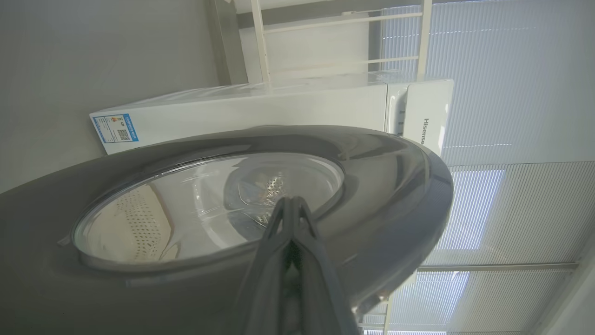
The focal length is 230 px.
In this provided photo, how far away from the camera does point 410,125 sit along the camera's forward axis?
1.441 feet

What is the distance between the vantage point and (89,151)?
498mm

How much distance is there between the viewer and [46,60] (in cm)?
40.3

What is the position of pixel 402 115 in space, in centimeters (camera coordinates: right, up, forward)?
(19.9, 8.8, 43.2)

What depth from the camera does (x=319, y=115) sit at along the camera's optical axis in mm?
452

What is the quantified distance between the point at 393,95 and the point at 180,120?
1.467 ft

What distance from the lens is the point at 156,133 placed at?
0.530 m

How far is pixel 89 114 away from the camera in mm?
495

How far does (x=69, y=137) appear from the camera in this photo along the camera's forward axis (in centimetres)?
45.5

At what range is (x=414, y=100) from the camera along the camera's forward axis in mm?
417

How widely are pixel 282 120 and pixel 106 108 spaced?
436 mm

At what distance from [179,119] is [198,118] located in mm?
48

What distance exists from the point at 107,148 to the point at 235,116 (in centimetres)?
35.2

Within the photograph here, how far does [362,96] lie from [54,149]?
0.602m

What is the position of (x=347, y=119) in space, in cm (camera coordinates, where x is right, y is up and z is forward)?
(9.8, 8.3, 44.7)

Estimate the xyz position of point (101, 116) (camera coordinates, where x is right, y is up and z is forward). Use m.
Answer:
(-0.456, 0.106, 0.517)

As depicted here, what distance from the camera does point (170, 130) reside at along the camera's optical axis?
0.522 metres
